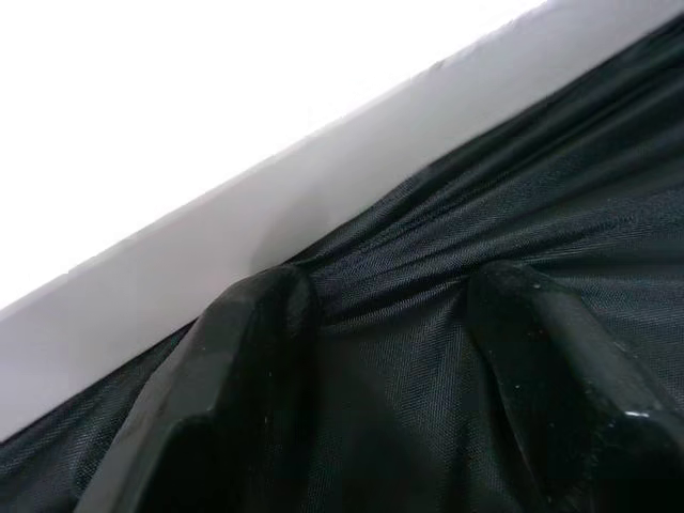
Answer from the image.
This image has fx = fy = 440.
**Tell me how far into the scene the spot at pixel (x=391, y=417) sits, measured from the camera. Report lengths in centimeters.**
It's 9.1 centimeters away.

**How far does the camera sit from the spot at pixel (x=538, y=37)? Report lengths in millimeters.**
Approximately 78 millimeters.

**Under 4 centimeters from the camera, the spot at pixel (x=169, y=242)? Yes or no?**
no

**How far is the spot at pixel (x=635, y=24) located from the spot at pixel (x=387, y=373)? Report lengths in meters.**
Looks like 0.095 meters.

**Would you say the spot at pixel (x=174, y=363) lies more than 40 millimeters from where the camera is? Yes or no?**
yes

